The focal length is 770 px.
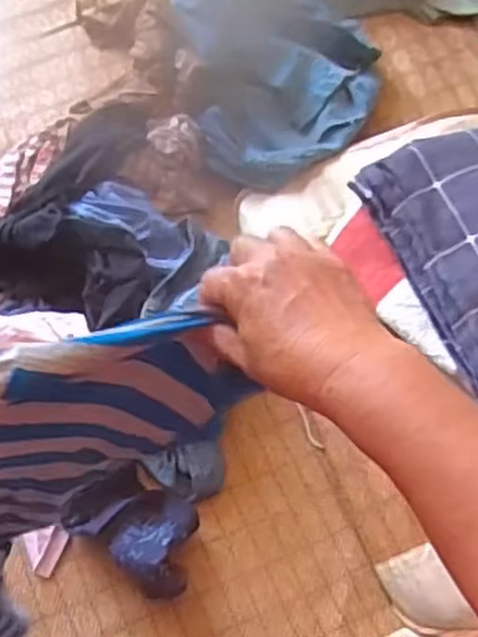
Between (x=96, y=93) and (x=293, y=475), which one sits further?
(x=96, y=93)

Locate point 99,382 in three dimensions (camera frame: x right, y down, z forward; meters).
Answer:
(-0.088, 0.041, 0.474)

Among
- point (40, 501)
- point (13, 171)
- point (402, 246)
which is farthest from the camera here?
point (13, 171)

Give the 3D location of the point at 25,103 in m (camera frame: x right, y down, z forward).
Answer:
(-0.333, -0.331, 1.210)

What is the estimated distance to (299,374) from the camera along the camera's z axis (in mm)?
408

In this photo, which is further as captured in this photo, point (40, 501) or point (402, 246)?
point (402, 246)

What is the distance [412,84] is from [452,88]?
0.190ft

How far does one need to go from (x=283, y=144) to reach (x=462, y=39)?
0.324m

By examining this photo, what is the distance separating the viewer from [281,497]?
0.960 meters

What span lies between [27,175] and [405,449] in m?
0.834

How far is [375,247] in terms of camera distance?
94.8 cm

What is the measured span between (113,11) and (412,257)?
67.2 centimetres

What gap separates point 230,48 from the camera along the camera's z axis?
1.148 meters

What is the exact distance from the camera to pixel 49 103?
121.6 cm

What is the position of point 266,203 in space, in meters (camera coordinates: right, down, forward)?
(0.036, -0.158, 1.108)

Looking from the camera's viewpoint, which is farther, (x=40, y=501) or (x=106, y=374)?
(x=40, y=501)

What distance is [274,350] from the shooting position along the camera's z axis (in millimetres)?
417

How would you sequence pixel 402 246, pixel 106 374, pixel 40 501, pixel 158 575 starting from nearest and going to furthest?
1. pixel 106 374
2. pixel 40 501
3. pixel 158 575
4. pixel 402 246

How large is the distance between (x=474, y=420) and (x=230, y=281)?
0.152 metres

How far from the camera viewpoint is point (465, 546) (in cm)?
34.3

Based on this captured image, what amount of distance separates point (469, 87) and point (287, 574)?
0.756m

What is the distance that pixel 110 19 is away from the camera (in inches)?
49.60

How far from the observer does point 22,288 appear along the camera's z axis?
1.003 m
